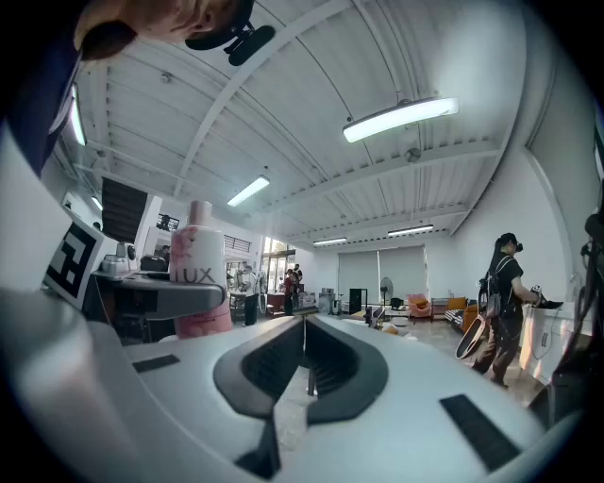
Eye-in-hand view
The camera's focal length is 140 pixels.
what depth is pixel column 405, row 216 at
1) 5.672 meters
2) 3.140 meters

2

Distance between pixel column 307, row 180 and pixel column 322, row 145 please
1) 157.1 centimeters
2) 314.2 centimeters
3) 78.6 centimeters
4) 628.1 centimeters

3

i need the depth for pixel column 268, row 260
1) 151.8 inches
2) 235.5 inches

2

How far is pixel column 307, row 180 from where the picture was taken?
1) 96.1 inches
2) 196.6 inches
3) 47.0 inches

1

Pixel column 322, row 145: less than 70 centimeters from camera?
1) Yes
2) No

2

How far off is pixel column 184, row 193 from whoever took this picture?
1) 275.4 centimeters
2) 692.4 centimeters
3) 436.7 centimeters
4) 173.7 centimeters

1

